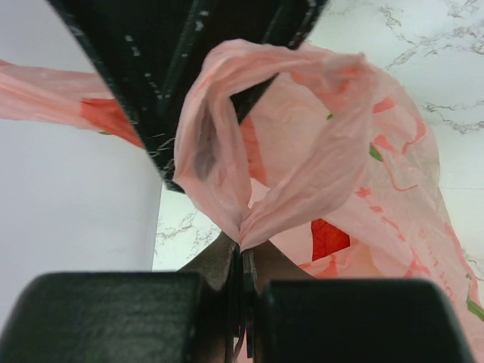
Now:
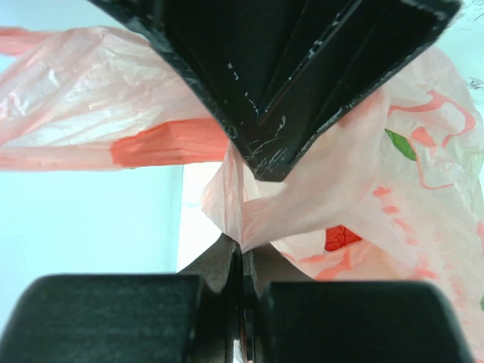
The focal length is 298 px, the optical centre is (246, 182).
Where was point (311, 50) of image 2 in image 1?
moved
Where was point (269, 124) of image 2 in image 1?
moved
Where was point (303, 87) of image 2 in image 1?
moved
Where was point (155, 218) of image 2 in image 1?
[127, 251]
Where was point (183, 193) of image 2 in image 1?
[158, 225]
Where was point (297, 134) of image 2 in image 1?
moved
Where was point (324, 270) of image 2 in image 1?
hidden
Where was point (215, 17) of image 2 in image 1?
moved
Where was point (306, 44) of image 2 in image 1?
moved
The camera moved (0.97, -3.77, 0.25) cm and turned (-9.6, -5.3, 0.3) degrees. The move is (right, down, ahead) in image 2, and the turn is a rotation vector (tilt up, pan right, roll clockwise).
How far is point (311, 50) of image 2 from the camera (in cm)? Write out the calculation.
Match in image 1: it moved, so can't triangulate
Depth: about 7.3 cm
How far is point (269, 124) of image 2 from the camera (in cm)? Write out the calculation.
Match in image 1: it moved, so can't triangulate
Depth: about 9.2 cm
